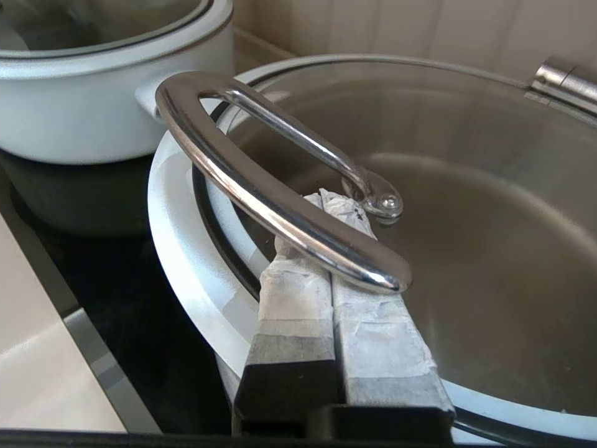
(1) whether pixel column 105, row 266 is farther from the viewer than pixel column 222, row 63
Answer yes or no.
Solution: no
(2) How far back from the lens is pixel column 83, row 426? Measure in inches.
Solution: 9.5in
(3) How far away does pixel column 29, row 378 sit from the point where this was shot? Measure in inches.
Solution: 10.3in
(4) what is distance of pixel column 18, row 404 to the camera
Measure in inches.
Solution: 9.9in
